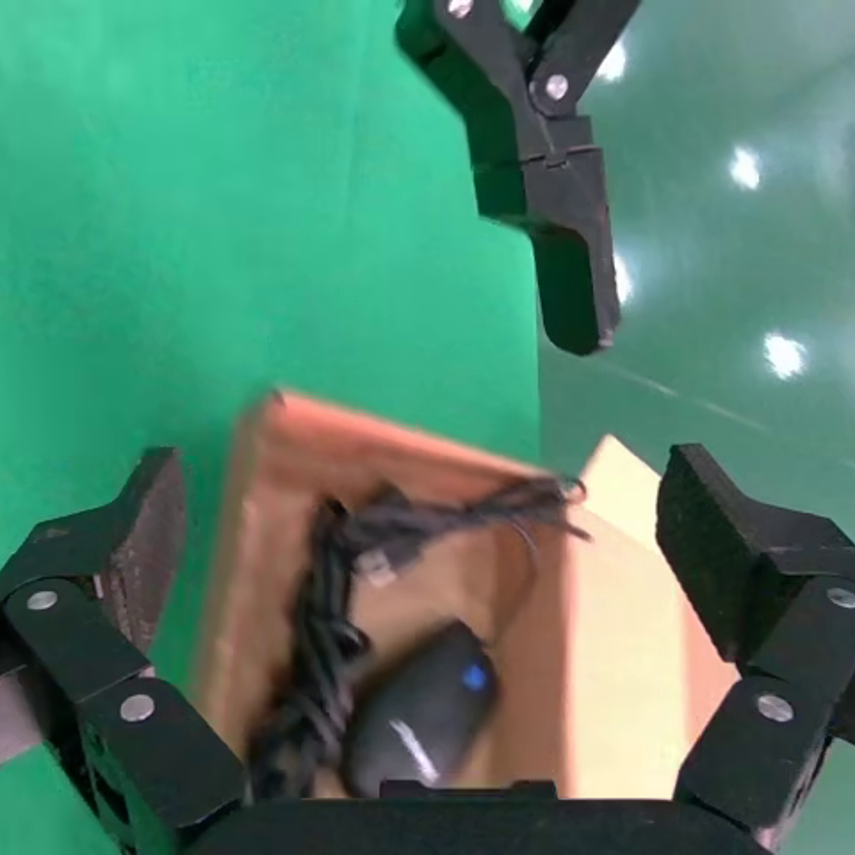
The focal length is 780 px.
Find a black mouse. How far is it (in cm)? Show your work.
Position in the image: (421, 704)
Edges: (378, 680), (464, 766)
Size in the image = √((464 - 378)² + (766 - 680)²) = 122 px
True size ≈ 6.3 cm
Depth = focal length · true size / size in the image = 780 · 6.3 / 122 = 40.3 cm
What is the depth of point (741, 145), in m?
2.321
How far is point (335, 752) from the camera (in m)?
0.354
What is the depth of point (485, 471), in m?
0.428
